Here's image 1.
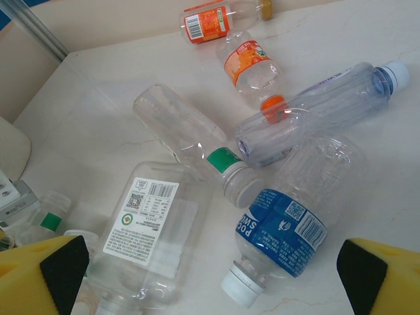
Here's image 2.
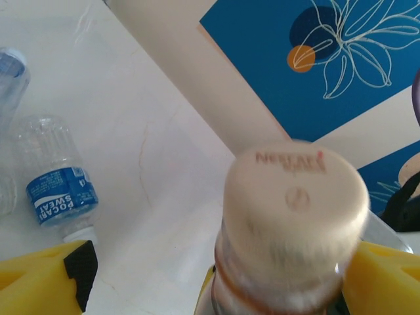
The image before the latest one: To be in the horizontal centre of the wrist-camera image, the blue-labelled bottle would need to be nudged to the left.
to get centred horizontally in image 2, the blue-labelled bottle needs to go right.
